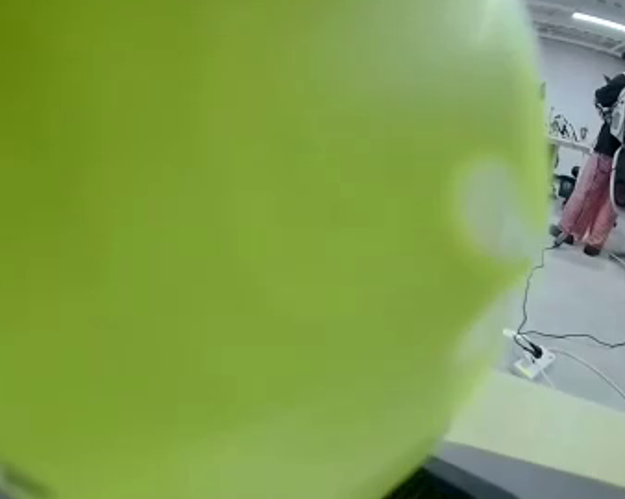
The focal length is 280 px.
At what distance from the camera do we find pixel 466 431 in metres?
0.240

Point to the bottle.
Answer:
(185, 165)

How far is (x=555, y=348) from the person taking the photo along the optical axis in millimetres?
861

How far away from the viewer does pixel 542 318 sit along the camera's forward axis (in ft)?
3.360

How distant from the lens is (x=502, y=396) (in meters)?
0.273

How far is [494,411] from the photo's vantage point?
0.843ft
